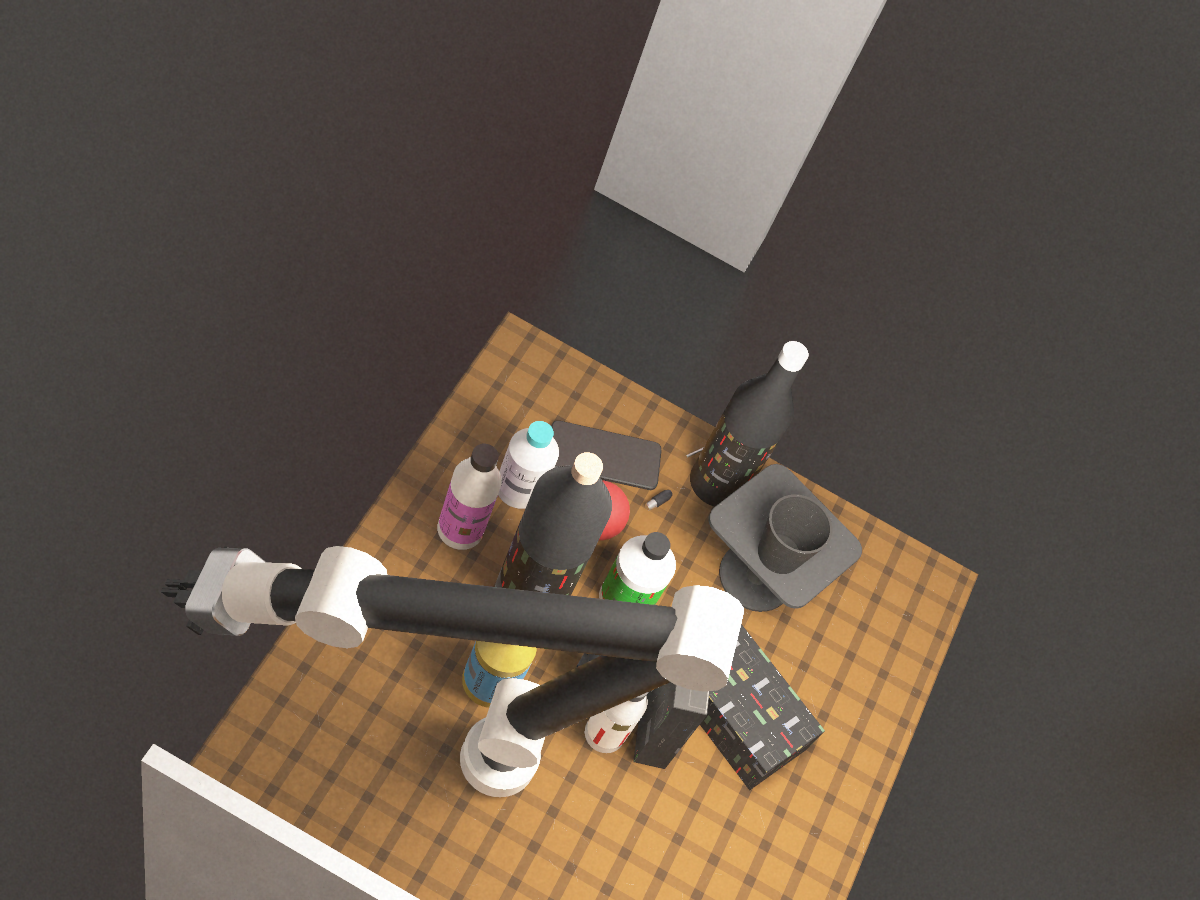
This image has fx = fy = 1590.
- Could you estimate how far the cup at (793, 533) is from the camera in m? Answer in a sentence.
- Measured from the camera, the cup at (793, 533) is 1.87 m away.
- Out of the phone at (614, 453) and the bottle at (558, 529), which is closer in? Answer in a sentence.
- Between the phone at (614, 453) and the bottle at (558, 529), the one closer to the camera is the bottle.
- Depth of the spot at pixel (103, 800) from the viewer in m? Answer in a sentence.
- Measured from the camera, the spot at pixel (103, 800) is 2.55 m away.
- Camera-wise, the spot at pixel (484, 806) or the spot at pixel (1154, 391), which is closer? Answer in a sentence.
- Between the spot at pixel (484, 806) and the spot at pixel (1154, 391), the one that comes first in depth is the spot at pixel (484, 806).
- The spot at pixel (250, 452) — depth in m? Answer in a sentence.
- The scene depth at the spot at pixel (250, 452) is 2.93 m.
